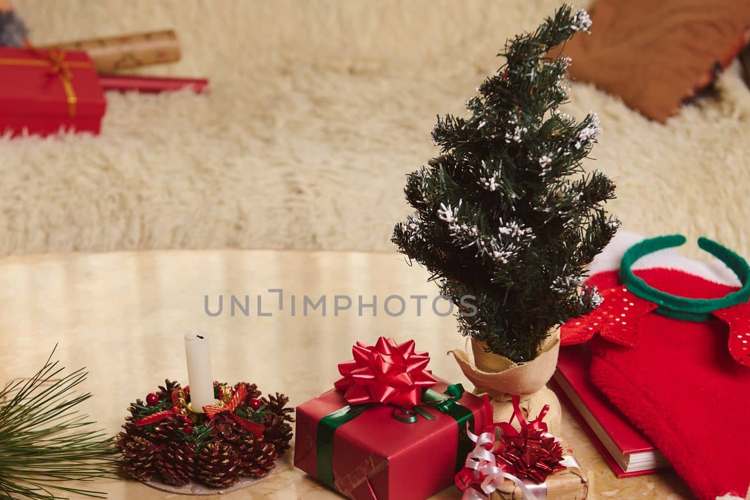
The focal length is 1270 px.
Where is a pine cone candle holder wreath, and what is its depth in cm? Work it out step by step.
Location: (206, 435)
Opposite edges: (117, 444), (291, 428)
Size in the image = √((291 − 117)² + (444 − 428)²) = 175 px
Physical size ≈ 15.6 cm
Distance = focal length × physical size / size in the image = 1270 × 15.6 / 175 = 113.2 cm
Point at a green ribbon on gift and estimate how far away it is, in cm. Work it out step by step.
Location: (399, 415)
Opposite edges: (316, 444), (471, 411)
Size in the image = √((471 − 316)² + (444 − 411)²) = 158 px
Physical size ≈ 14.0 cm
Distance = focal length × physical size / size in the image = 1270 × 14.0 / 158 = 112.5 cm
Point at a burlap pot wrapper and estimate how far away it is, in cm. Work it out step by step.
Location: (515, 381)
Opposite edges: (450, 352), (559, 400)
Size in the image = √((559 − 450)² + (400 − 352)²) = 119 px
Physical size ≈ 10.8 cm
Distance = focal length × physical size / size in the image = 1270 × 10.8 / 119 = 115.3 cm
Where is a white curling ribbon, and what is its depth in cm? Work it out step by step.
Location: (497, 478)
Opposite edges: (464, 465), (576, 466)
Size in the image = √((576 − 464)² + (466 − 465)²) = 112 px
Physical size ≈ 9.6 cm
Distance = focal length × physical size / size in the image = 1270 × 9.6 / 112 = 108.9 cm
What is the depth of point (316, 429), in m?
1.11
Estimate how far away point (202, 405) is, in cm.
114.5
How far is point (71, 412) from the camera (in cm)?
126.2
